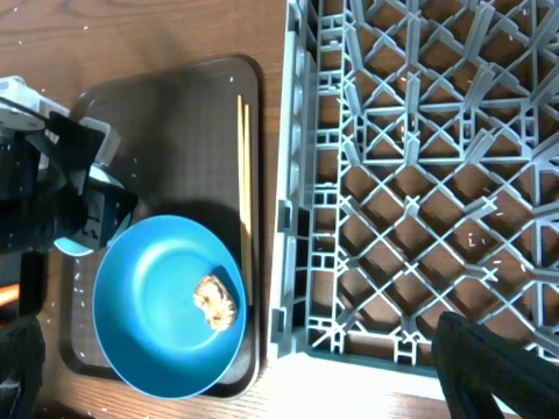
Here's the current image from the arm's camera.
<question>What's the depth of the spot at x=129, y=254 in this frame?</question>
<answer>It's 45.2 cm away.</answer>
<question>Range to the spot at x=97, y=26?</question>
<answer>Approximately 55.7 cm.</answer>
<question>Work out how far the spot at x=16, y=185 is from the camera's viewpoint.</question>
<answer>About 28.4 cm.</answer>
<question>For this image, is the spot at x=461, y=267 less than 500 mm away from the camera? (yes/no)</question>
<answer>yes</answer>
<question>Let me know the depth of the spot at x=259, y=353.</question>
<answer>Looks like 42.1 cm.</answer>
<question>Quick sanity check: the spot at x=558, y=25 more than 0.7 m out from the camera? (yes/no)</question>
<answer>no</answer>
